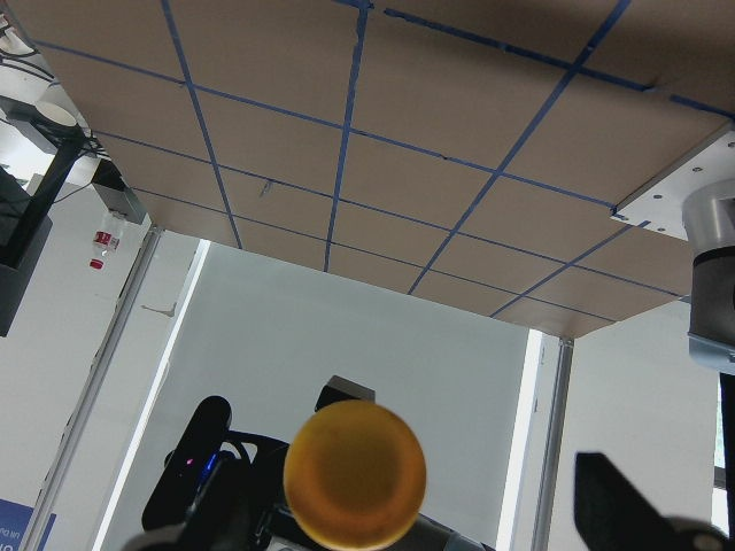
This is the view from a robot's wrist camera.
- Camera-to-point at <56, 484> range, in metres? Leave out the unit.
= 1.22
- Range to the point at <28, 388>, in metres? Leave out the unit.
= 2.35
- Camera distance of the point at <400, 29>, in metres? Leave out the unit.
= 0.59
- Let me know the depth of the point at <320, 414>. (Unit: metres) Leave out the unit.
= 0.15
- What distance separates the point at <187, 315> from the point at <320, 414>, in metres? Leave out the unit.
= 2.36
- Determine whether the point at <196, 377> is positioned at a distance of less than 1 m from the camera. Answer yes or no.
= no
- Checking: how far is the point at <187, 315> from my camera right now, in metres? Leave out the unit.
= 2.36
